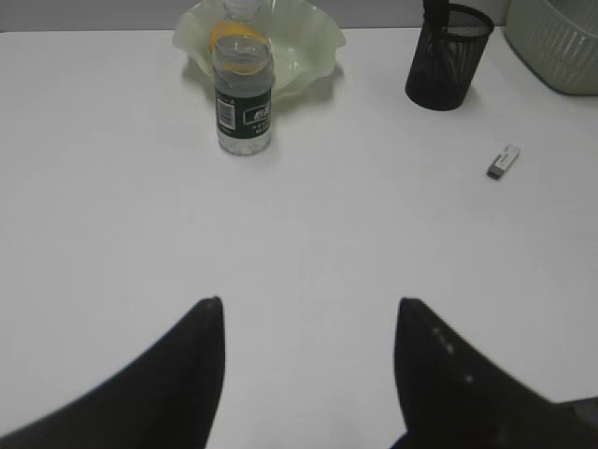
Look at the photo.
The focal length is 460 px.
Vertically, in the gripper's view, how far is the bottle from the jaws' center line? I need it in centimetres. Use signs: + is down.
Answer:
-5.8
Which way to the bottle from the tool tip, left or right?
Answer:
left
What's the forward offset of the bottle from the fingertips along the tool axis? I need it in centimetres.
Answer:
36.0
